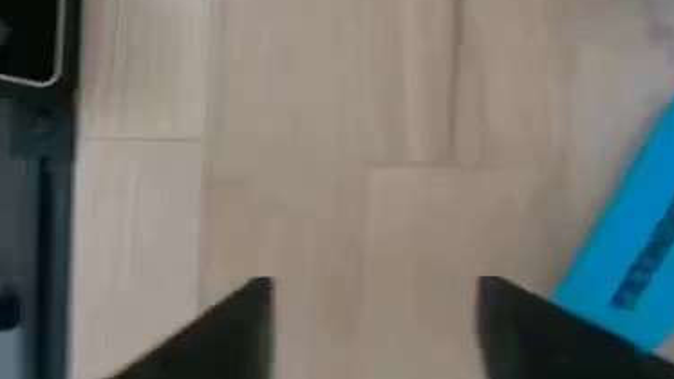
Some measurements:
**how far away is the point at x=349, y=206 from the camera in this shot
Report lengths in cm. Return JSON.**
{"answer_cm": 14.9}

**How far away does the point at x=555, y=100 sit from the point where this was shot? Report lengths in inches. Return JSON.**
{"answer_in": 5.3}

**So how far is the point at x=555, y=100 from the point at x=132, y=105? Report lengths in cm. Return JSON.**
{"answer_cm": 11.3}

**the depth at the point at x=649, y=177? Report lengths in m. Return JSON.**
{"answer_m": 0.115}

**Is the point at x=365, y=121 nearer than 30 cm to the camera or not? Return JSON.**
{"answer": true}

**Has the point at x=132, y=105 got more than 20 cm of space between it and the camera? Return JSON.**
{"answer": false}

